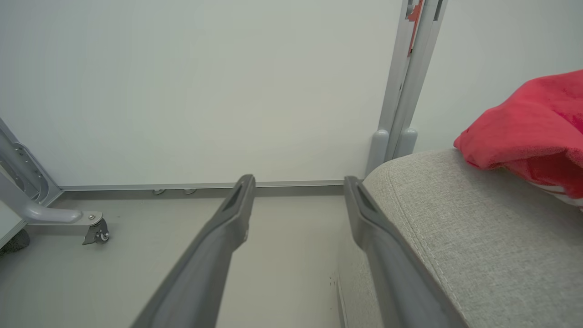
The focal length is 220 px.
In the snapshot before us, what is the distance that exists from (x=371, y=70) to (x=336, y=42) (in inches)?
3.60

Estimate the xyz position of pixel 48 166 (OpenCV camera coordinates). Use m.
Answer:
(-0.659, 0.008, 0.579)

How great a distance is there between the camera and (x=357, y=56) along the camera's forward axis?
43.3 centimetres

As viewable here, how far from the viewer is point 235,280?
468 millimetres

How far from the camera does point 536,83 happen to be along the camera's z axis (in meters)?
0.187

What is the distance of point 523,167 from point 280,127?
1.358 feet

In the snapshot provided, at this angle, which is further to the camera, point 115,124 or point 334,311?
point 115,124

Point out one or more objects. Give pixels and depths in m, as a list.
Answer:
- plain red garment (524, 132): 0.160 m
- seat (455, 228): 0.180 m
- upright post (400, 90): 0.475 m

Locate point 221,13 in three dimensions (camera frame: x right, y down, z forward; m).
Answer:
(-0.124, -0.268, 0.392)

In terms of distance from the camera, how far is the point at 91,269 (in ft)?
1.642

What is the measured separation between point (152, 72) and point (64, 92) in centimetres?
21.6

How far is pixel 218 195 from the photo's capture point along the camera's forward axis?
0.680 metres

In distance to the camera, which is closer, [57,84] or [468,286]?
[468,286]

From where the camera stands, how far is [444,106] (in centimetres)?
48.2

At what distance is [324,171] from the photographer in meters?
0.586

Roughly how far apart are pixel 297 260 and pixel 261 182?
0.222 meters

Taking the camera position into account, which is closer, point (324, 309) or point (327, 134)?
point (324, 309)

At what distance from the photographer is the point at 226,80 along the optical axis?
1.507 ft
